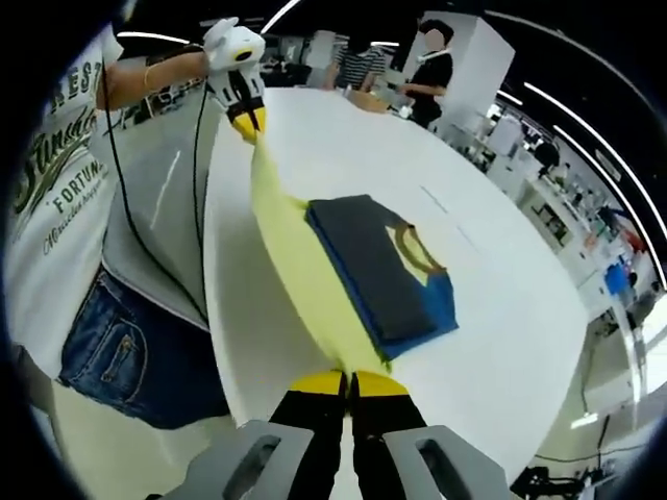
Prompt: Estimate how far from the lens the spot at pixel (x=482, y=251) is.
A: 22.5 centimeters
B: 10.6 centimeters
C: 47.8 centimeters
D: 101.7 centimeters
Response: C

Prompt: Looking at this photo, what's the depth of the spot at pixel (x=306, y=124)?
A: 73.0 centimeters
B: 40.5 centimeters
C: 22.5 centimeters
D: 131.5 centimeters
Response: A

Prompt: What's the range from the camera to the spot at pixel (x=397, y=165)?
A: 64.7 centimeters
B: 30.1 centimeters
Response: A

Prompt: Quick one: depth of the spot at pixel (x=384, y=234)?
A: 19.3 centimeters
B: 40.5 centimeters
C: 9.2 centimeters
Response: B

